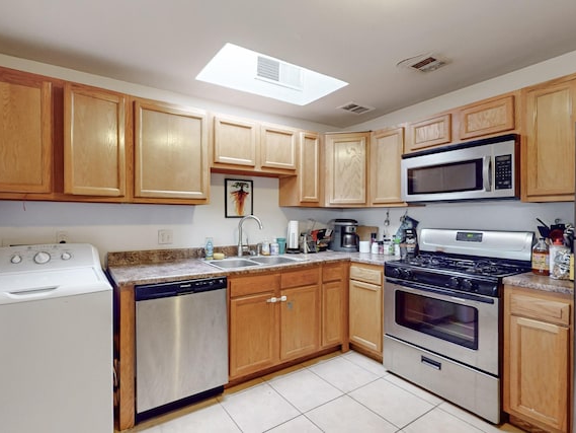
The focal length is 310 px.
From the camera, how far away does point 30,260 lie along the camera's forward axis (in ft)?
6.38

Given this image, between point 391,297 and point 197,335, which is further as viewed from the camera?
point 391,297

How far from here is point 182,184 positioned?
7.95ft

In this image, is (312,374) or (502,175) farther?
(312,374)

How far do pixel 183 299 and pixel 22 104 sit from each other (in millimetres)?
1533

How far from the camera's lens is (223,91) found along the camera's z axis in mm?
2667

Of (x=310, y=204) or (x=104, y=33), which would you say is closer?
(x=104, y=33)

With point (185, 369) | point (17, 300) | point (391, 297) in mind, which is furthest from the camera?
point (391, 297)

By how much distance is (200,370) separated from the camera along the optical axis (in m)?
2.10

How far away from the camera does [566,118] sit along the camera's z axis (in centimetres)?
187

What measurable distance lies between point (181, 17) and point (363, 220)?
2.65 meters

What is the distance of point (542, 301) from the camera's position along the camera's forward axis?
175cm

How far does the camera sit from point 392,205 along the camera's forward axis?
2941mm

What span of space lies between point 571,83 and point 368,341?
2286mm

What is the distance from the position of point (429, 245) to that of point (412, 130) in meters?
1.05

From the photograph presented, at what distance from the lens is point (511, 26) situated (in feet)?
5.87

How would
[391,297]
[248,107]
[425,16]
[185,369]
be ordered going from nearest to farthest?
[425,16] → [185,369] → [391,297] → [248,107]

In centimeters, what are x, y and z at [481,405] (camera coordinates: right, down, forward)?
(121, 118, 195)

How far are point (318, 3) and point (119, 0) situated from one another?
101cm

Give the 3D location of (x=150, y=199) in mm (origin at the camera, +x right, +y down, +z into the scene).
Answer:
(-1021, -127, 2288)

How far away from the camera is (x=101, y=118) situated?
209 centimetres

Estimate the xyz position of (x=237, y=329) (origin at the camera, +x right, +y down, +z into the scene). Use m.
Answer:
(-0.37, 0.83, 2.28)

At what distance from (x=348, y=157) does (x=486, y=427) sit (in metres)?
2.37
